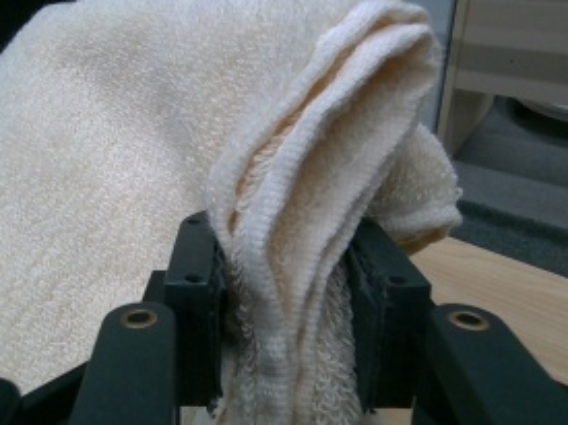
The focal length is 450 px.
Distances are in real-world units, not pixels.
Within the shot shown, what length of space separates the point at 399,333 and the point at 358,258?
16 millimetres

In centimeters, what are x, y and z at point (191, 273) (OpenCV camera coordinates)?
(-1.6, 1.0, 7.5)

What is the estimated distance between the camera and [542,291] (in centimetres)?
43.5

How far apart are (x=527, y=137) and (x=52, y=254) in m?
1.878

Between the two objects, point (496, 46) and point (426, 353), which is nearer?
point (426, 353)

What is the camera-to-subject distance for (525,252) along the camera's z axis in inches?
52.02

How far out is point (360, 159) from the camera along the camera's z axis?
82 millimetres

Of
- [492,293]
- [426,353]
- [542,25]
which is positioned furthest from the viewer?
[542,25]

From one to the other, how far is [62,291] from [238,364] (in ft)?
0.161

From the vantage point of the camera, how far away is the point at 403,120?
0.082 meters

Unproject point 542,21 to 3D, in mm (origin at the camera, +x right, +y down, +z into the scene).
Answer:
(631, -471, 1179)

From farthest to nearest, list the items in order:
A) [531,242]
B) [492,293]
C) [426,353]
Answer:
[531,242], [492,293], [426,353]

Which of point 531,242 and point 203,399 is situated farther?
point 531,242

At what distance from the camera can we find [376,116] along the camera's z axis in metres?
0.082

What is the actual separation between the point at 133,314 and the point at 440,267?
438 mm

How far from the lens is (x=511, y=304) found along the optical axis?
425 millimetres

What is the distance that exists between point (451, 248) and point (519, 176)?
3.984 ft

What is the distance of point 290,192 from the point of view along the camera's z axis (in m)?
0.078

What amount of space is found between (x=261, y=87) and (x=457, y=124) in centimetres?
160.9

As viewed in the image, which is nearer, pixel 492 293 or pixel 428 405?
pixel 428 405

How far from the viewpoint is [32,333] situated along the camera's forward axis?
10.0 cm

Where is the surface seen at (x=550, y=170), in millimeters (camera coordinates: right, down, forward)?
(859, -137, 1552)

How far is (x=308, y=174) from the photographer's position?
0.265 ft
